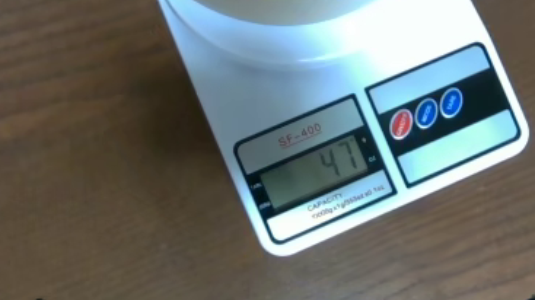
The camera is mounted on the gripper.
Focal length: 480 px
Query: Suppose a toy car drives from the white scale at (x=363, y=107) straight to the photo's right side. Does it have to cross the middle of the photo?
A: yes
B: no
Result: B
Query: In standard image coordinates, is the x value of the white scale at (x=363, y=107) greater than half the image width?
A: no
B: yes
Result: B
